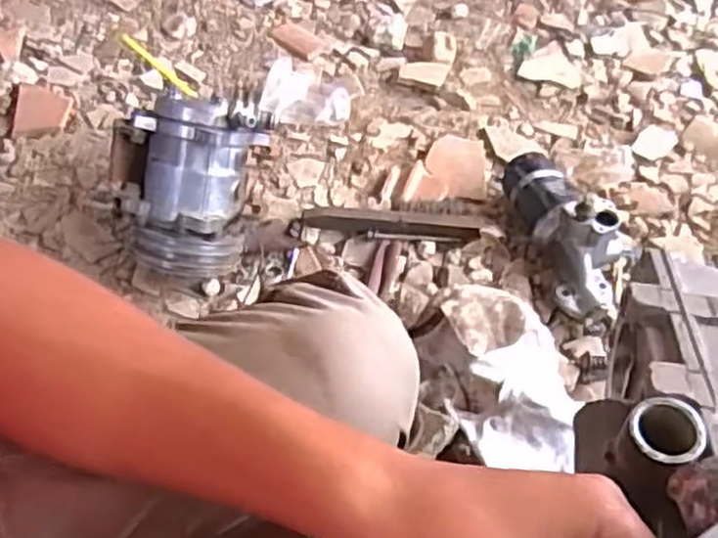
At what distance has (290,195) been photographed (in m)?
1.04

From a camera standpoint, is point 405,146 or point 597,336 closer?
point 597,336

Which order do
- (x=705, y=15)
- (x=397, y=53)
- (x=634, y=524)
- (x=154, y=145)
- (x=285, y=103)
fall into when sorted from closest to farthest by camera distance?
1. (x=634, y=524)
2. (x=154, y=145)
3. (x=285, y=103)
4. (x=397, y=53)
5. (x=705, y=15)

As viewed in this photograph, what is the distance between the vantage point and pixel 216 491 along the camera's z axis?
303 millimetres

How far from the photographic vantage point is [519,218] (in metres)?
1.01

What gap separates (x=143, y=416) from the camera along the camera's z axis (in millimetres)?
300

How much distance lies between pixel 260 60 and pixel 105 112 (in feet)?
0.82

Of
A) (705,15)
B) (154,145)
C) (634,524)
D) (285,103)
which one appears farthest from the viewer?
(705,15)

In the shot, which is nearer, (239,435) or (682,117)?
(239,435)

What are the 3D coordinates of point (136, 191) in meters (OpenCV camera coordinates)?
(-0.259, -0.091, 0.888)

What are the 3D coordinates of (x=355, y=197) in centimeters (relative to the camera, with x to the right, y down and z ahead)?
(-0.5, -10.0, 106.4)

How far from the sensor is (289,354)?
0.37 meters

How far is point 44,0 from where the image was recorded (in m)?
1.21

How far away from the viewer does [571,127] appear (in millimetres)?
1165

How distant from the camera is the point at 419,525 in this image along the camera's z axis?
26.1cm

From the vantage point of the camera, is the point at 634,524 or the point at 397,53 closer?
the point at 634,524

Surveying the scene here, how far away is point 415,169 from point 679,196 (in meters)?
0.39

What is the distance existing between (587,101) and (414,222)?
39.8cm

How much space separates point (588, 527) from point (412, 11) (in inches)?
44.67

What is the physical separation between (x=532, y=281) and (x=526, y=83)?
37.3 centimetres

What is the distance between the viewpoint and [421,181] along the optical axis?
104.0cm

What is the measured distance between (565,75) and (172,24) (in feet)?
2.05

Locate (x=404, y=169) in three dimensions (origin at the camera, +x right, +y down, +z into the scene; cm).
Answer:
(6.4, -14.0, 107.5)
